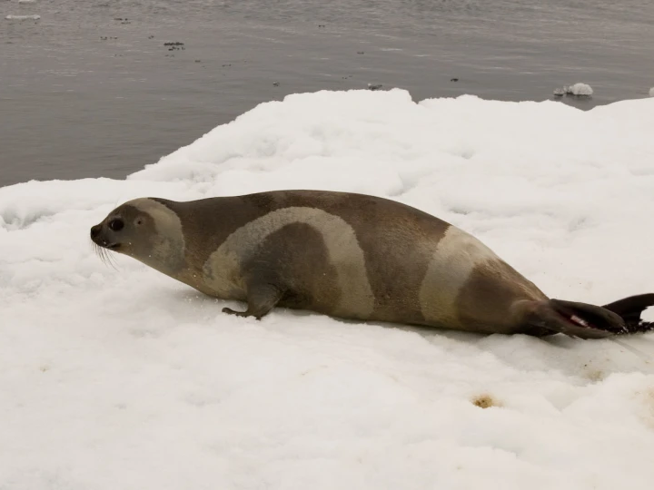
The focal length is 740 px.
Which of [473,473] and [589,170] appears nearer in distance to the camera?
[473,473]

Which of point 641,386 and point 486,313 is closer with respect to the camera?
point 641,386

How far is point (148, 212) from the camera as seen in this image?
4.29 metres

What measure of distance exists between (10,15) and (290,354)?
56.4 feet

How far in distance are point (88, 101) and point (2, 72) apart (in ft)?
8.72

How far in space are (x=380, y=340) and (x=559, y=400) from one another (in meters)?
0.97

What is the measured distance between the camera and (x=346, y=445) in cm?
242

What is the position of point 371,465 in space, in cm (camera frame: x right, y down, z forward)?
(14, 70, 231)

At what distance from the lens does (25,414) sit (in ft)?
8.97

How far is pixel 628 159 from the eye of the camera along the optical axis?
620 cm

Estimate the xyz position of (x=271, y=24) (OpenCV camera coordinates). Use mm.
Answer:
(-1386, -5465, 18261)

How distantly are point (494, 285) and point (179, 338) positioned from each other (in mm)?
1581

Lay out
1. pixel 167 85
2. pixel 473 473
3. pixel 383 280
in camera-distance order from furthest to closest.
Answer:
pixel 167 85 → pixel 383 280 → pixel 473 473

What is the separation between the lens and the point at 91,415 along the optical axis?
8.87ft

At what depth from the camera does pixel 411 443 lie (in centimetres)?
244

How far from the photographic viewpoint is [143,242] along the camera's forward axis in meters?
4.23

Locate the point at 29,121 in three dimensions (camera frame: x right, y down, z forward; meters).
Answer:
(-3.94, -1.64, 9.78)

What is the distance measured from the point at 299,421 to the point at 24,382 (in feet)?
3.96

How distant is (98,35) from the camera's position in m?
16.0

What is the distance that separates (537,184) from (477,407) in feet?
11.6

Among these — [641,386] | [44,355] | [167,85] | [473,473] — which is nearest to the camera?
[473,473]

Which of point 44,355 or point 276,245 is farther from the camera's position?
point 276,245

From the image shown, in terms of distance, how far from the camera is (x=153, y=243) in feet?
13.9
